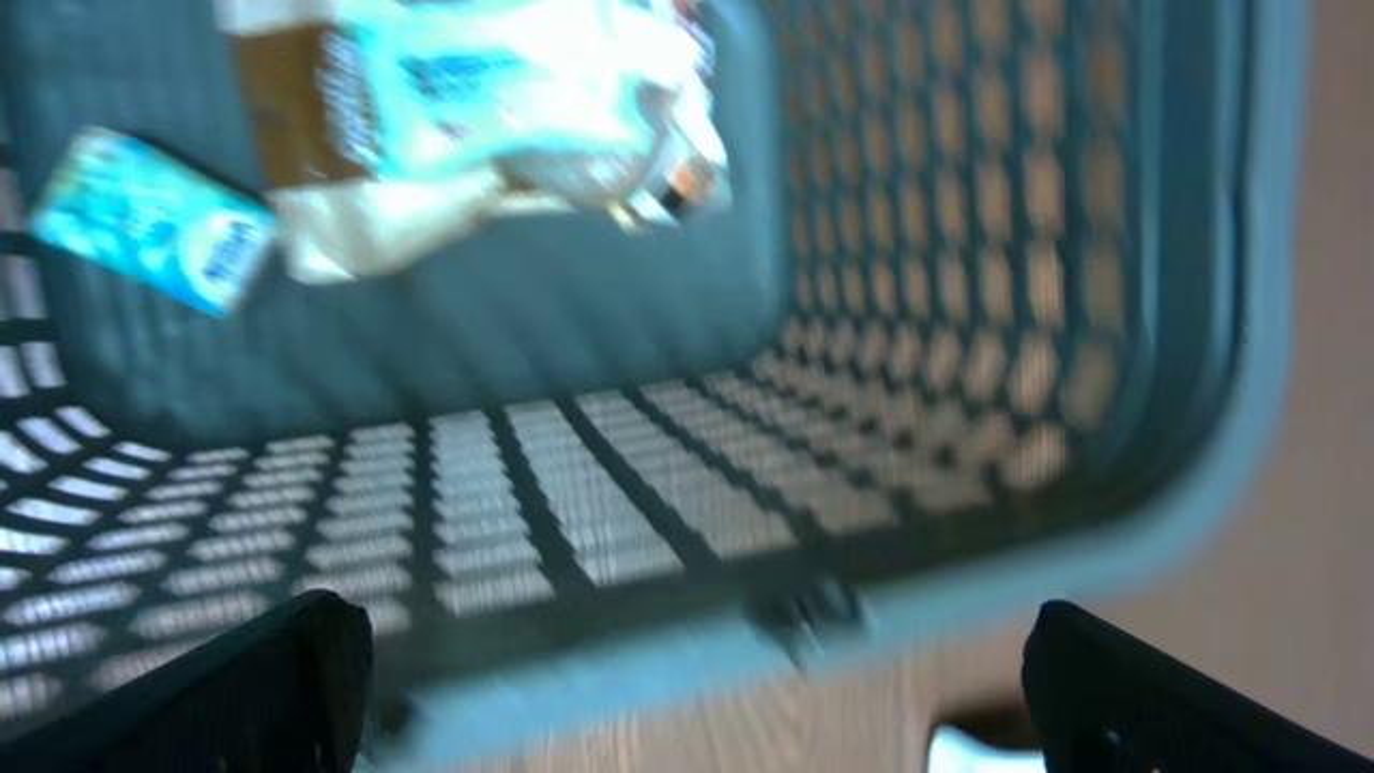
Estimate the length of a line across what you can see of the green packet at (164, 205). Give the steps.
Real span ≈ 5.1 cm
Endpoints: (130, 275), (185, 165)
Span in pixels = sqrt((185 - 130)^2 + (275 - 165)^2) = 123 px
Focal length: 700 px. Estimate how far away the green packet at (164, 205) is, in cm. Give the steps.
Distance from the camera = focal length * real span / span in pixels = 700 * 5.1 / 123 = 29.0 cm
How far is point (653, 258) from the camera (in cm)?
39.5
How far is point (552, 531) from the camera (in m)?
0.217
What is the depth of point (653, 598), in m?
0.174
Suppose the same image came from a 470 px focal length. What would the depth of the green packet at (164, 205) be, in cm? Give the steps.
Distance from the camera = focal length * real span / span in pixels = 470 * 5.1 / 123 = 19.5 cm
